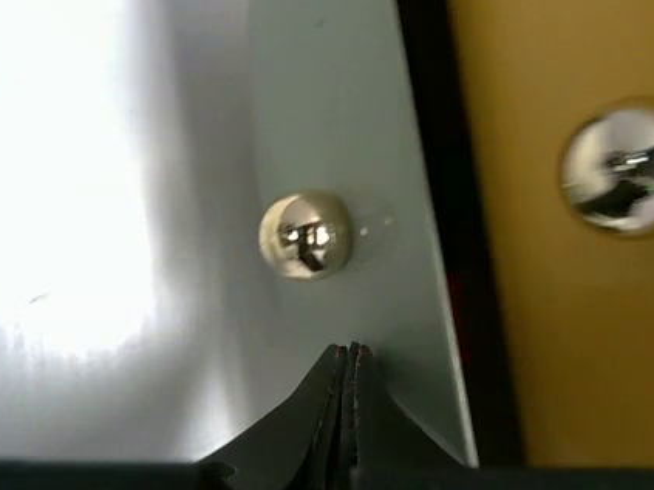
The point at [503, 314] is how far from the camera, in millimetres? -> about 121 millimetres
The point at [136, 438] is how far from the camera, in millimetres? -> about 180 millimetres
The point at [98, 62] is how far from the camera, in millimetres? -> about 188 millimetres
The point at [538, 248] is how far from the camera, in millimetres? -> about 112 millimetres
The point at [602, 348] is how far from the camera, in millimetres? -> about 102 millimetres
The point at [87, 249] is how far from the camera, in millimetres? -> about 180 millimetres
